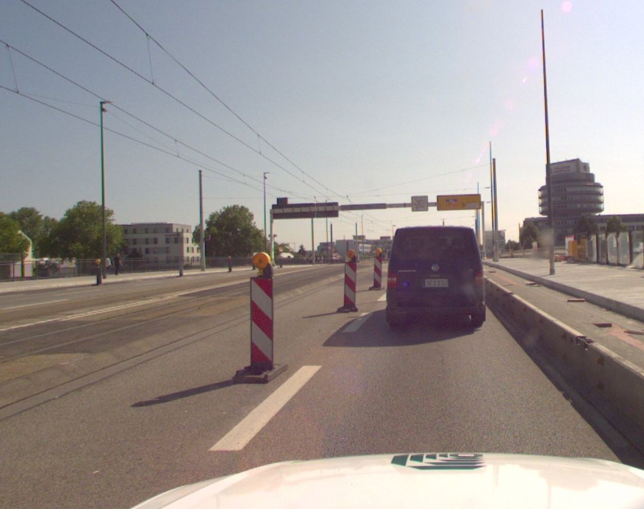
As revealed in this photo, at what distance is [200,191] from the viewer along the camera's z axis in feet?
189

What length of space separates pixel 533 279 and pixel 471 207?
160 feet

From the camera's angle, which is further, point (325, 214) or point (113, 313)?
point (325, 214)

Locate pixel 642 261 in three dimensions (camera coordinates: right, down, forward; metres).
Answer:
(15.03, 0.36, 23.93)

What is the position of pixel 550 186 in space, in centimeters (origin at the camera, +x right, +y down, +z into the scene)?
(1049, -305, 2403)

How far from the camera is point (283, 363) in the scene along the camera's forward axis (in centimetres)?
730

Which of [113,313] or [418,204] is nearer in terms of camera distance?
[113,313]

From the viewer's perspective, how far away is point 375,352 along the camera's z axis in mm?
8187

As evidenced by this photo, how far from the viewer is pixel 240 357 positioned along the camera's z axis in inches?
322

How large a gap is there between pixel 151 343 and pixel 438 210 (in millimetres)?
66212

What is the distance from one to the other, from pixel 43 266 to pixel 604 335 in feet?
138

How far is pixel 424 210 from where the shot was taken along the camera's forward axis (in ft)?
240

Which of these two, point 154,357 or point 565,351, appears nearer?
point 565,351

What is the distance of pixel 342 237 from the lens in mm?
14013

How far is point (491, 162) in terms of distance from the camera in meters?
54.7

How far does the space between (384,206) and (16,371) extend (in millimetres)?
68584

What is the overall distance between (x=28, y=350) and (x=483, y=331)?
695cm

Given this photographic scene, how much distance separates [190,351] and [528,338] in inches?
208

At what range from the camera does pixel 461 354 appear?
25.1 ft

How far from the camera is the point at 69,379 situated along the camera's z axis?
7.22 metres

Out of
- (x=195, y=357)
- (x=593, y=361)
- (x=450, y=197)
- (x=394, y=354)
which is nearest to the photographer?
(x=593, y=361)

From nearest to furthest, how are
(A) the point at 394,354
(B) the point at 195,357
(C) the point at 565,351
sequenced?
(C) the point at 565,351 < (A) the point at 394,354 < (B) the point at 195,357

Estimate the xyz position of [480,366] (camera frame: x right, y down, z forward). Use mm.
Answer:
(2065, 1425, 7014)
